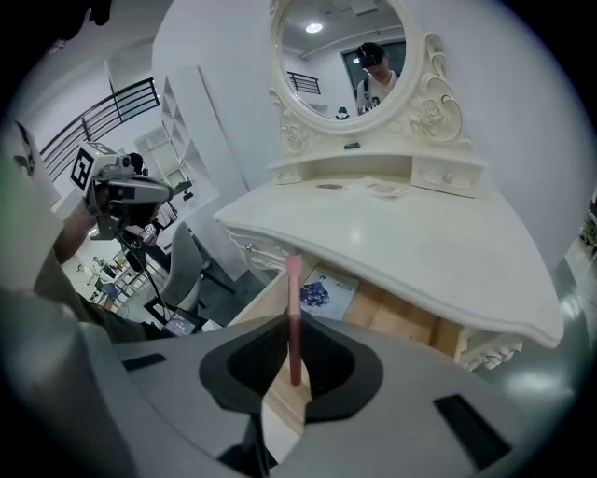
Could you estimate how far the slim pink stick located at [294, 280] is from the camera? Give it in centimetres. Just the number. 13.9
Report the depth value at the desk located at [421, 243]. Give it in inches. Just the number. 6.2
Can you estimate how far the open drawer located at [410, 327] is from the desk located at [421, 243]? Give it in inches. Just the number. 6.1
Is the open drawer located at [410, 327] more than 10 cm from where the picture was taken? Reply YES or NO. YES
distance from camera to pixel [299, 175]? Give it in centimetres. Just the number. 52.1
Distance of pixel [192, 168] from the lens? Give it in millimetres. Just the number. 1253
